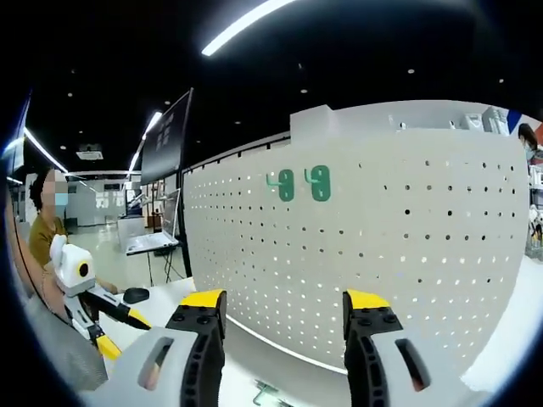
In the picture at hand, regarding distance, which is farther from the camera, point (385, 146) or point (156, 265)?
point (156, 265)

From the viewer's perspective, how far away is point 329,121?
8.331 ft

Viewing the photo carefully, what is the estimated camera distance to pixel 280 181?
0.25m

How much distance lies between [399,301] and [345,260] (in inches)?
3.51

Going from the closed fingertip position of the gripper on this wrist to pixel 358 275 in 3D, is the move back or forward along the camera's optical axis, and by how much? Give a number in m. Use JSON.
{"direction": "forward", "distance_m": 0.067}

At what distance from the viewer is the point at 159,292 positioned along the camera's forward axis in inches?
17.81

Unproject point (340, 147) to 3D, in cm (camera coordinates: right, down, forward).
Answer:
(7.0, -7.2, 19.7)

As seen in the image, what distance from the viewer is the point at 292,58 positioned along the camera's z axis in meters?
1.72

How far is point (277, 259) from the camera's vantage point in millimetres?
267

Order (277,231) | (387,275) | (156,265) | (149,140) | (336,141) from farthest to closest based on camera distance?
(156,265) > (149,140) > (277,231) > (336,141) > (387,275)

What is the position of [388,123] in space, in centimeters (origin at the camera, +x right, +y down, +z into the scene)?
(155.5, -124.7, 207.6)

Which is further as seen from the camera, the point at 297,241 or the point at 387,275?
the point at 297,241

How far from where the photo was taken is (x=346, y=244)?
0.20 m

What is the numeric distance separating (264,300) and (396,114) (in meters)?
2.84

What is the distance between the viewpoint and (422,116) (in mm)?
1705

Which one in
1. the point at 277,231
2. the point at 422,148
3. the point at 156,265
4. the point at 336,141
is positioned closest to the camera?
the point at 422,148

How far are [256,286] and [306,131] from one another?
2843 millimetres

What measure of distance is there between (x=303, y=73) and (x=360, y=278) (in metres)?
2.68

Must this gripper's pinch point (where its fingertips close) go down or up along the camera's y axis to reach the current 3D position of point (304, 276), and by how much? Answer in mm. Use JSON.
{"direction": "down", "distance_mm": 41}

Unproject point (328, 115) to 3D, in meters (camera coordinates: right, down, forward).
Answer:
(0.752, -1.487, 2.536)

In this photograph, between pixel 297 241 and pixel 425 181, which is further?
pixel 297 241

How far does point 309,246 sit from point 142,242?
34.41 inches

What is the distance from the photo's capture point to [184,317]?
0.197 feet

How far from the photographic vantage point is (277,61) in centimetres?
177.2

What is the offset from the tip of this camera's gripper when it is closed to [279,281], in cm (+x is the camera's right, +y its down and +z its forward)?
(-1.5, 5.9, 14.0)

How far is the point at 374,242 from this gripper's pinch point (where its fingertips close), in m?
0.11

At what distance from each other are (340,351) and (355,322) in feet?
0.73
